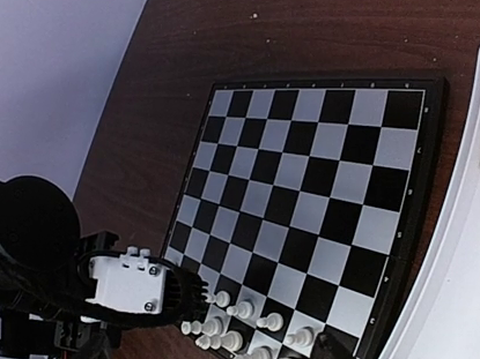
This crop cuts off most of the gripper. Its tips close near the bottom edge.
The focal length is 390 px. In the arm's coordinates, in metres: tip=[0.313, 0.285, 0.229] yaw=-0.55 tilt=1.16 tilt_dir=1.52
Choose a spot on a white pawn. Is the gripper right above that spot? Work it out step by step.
White pawn: at (274, 321)
Where the gripper would land: (439, 328)
Offset right in the picture ≈ -0.129 m
Offset up in the picture ≈ 0.025 m
Picture right, in the arm's axes = (cos(yaw), sin(yaw)) = (cos(-0.55), sin(-0.55)) = (0.853, -0.523)
Picture up, in the arm's axes = (-sin(yaw), cos(yaw)) = (0.523, 0.853)
Move = offset right × picture right + offset up × picture up = -0.129 × (0.853, -0.523) + 0.025 × (0.523, 0.853) = (-0.097, 0.089) m
New position = tip + move = (0.313, 0.285) + (-0.097, 0.089) = (0.216, 0.374) m
Distance to move = √((-0.097)² + 0.089²) = 0.132 m
Lined up (within 0.02 m)? 0.132 ≥ 0.02, so no
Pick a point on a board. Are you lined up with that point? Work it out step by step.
Board: at (297, 221)
Where the gripper would land: (439, 328)
Offset right in the picture ≈ -0.100 m
Offset up in the picture ≈ 0.108 m
Picture right, in the arm's axes = (cos(yaw), sin(yaw)) = (cos(-0.55), sin(-0.55)) = (0.853, -0.523)
Picture up, in the arm's axes = (-sin(yaw), cos(yaw)) = (0.523, 0.853)
Move = offset right × picture right + offset up × picture up = -0.100 × (0.853, -0.523) + 0.108 × (0.523, 0.853) = (-0.029, 0.144) m
New position = tip + move = (0.313, 0.285) + (-0.029, 0.144) = (0.284, 0.429) m
Distance to move = √((-0.029)² + 0.144²) = 0.147 m
Lined up (within 0.02 m)? 0.147 ≥ 0.02, so no
